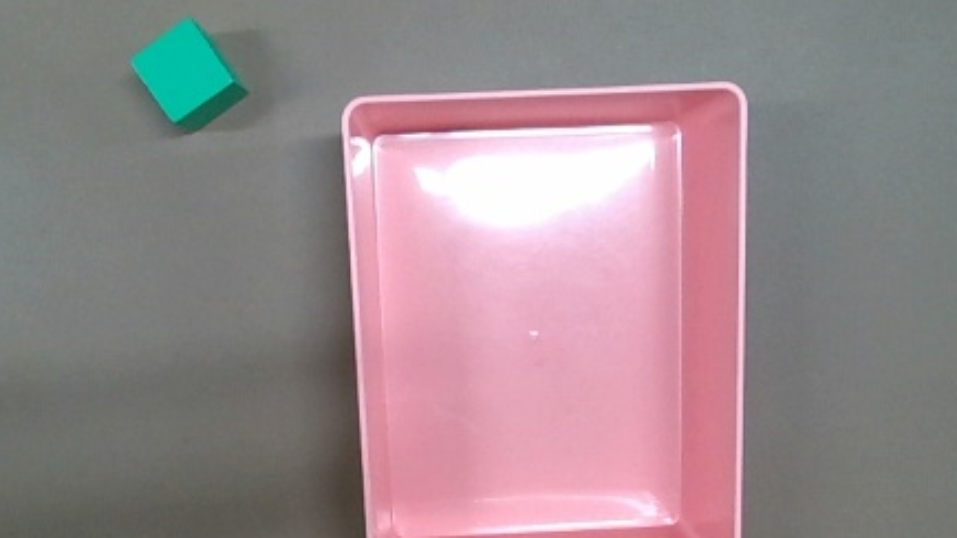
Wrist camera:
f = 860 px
Suppose the left side of the image were blacked out. Would the green cube located at (181, 67) be hidden?
yes
If this photo were flipped left-to-right, on which side would the green cube located at (181, 67) appear, right or left?
right
